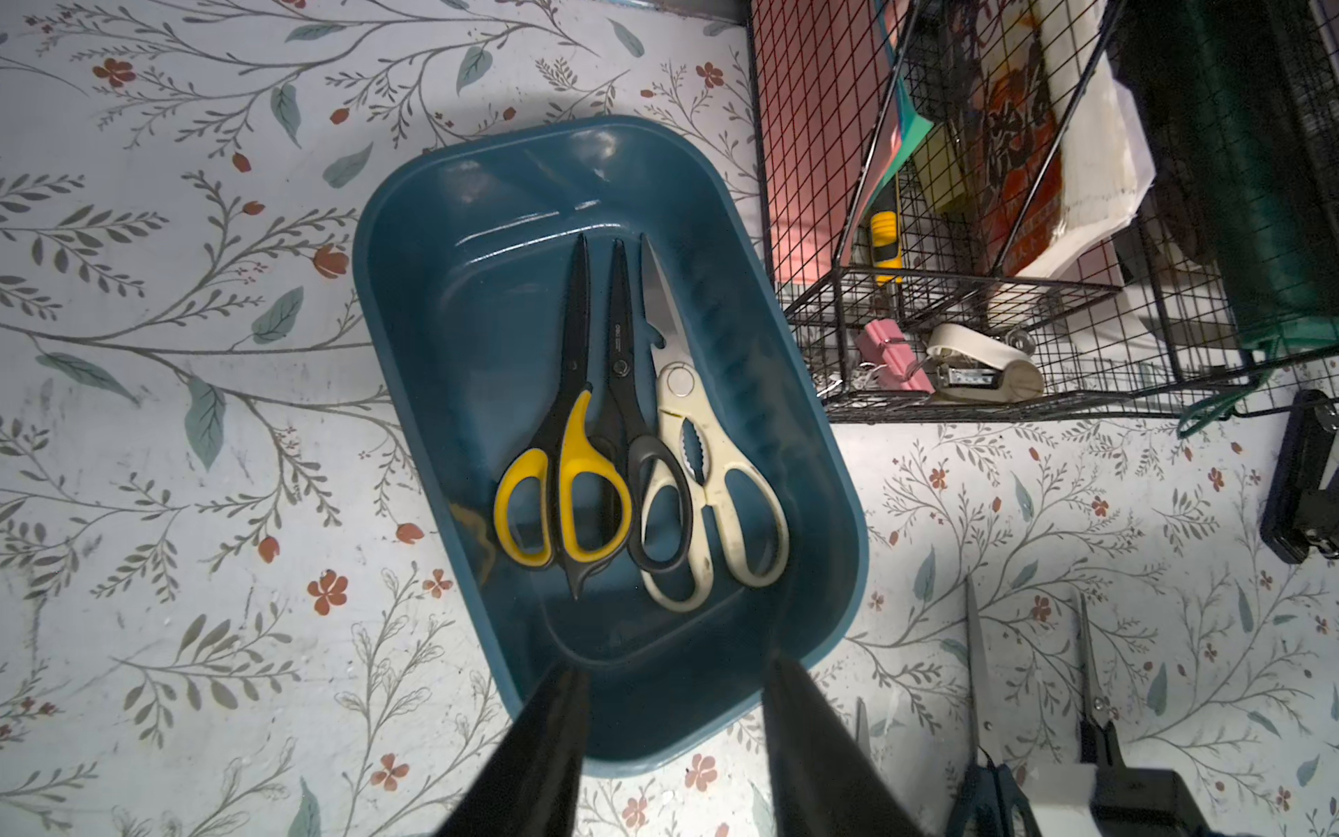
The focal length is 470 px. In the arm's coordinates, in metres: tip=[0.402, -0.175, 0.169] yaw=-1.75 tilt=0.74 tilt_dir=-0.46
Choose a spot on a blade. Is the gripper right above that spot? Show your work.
Blade: pixel (983, 704)
Going straight down, the gripper lands at: (594, 594)
Gap right in the image ≈ 0.231 m
Gap up in the image ≈ -0.064 m
Image right, in the arm's axes = (cos(yaw), sin(yaw)) = (cos(-1.75), sin(-1.75)) = (-0.178, -0.984)
Image up, in the arm's axes = (-sin(yaw), cos(yaw)) = (0.984, -0.178)
Move = gap right × image right + gap up × image up = 0.231 × (-0.178, -0.984) + (-0.064) × (0.984, -0.178) = (-0.104, -0.216) m
Target = tip + move = (0.402, -0.175) + (-0.104, -0.216) = (0.298, -0.391) m
Distance to move = √((-0.104)² + (-0.216)²) = 0.240 m
Lined up (within 0.02 m)? 0.240 ≥ 0.02, so no
